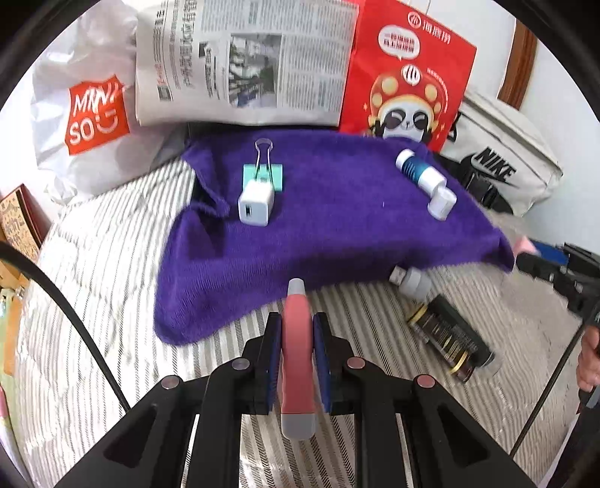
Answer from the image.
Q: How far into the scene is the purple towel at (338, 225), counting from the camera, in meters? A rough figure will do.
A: 0.21 meters.
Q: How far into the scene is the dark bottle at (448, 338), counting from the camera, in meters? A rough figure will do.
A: 0.14 meters.
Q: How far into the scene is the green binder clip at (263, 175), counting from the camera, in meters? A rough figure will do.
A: 0.22 meters.
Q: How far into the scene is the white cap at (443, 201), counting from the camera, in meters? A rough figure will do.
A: 0.23 meters.
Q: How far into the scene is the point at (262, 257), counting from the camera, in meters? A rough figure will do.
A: 0.14 meters.
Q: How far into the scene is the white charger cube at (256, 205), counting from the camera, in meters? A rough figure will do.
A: 0.19 meters.
